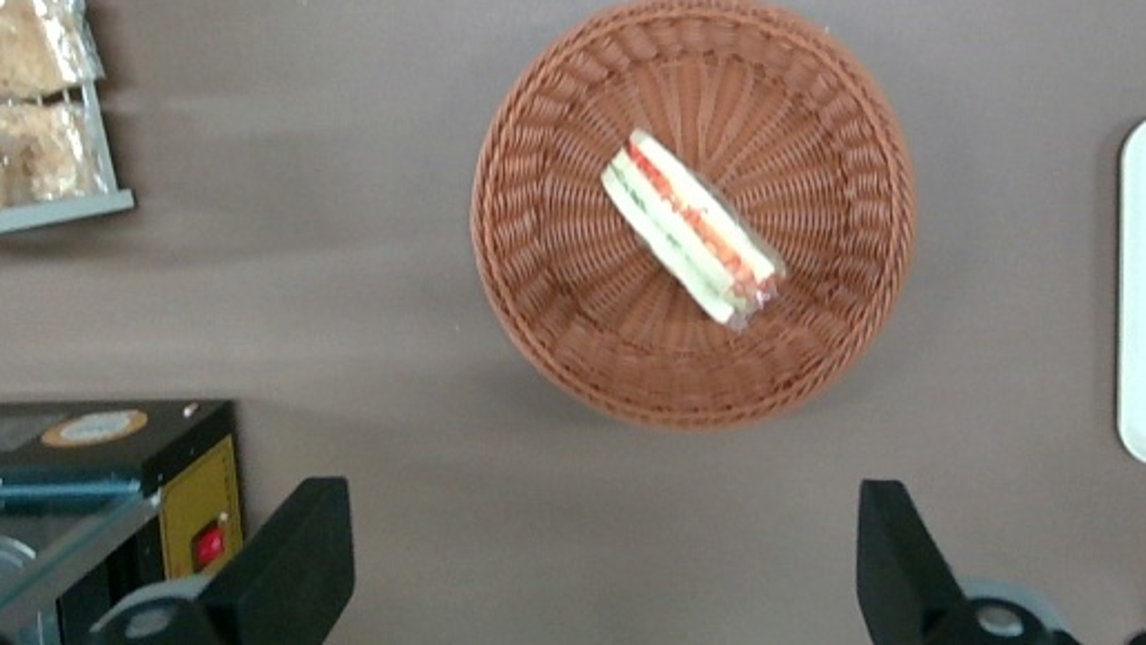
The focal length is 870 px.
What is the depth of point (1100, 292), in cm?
63.9
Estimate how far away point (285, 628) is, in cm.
12.3
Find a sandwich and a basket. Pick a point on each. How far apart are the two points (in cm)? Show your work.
Sandwich: pixel (693, 225), depth ~ 52.8 cm
Basket: pixel (541, 314), depth ~ 60.0 cm
Gap across the image ~ 12.1 cm
Depth gap = 60.0 - 52.8 = 7.2 cm
Distance = sqrt(gap across the image**2 + depth gap**2) = sqrt(12.1**2 + 7.2**2) = 14.1 cm
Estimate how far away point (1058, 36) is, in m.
0.613
